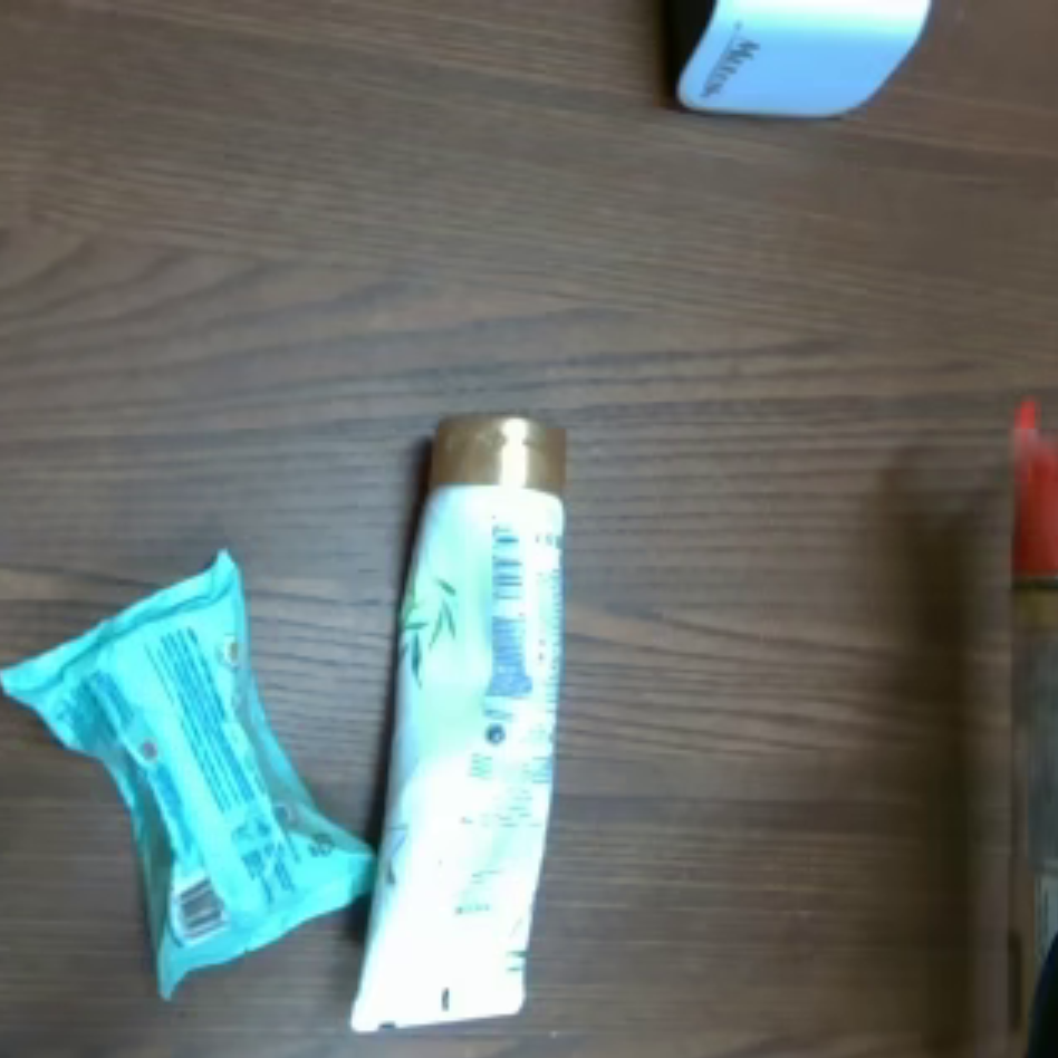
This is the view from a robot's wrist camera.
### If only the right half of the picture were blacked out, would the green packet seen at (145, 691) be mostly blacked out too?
no

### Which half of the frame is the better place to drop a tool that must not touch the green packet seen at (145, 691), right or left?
right

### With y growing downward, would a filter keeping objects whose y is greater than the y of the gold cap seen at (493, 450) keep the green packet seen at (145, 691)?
yes

